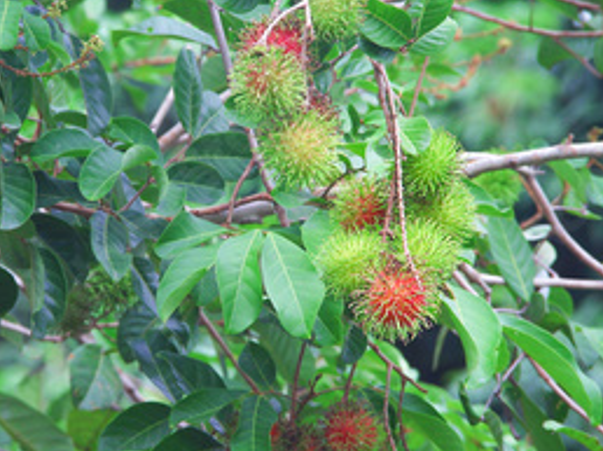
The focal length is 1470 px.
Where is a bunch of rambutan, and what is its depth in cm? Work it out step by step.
Pixel: (393, 248)
Edges: (361, 325), (449, 134)
Span in the image = √((449 - 361)² + (325 - 134)²) = 210 px
True span ≈ 12.9 cm
Distance = focal length × true span / span in the image = 1470 × 12.9 / 210 = 90.3 cm
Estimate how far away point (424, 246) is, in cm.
89.7
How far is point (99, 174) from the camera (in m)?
1.018
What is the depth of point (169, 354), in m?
1.119
